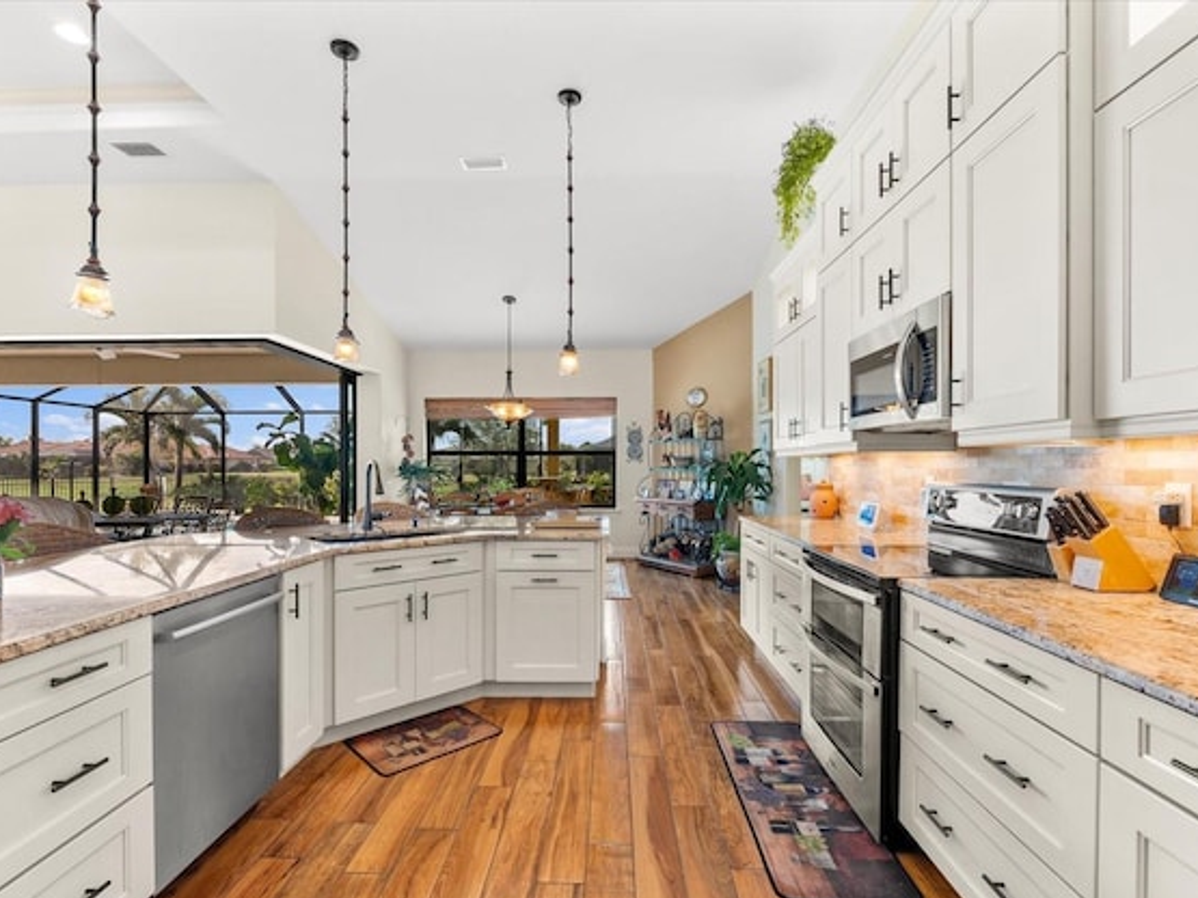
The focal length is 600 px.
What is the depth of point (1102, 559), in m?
1.66
